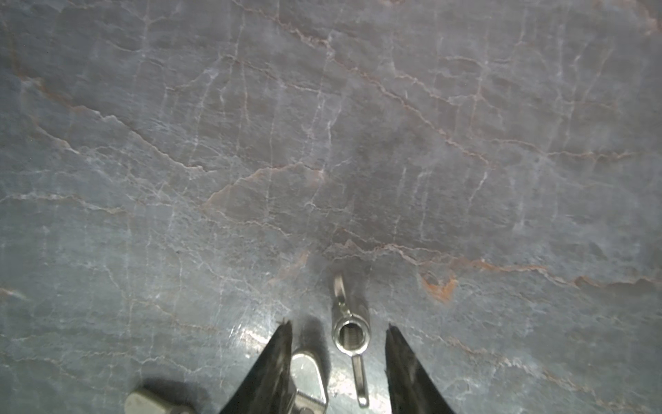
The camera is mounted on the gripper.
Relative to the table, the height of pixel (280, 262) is 0 mm.
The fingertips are 25 mm off the table.
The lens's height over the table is 116 mm.
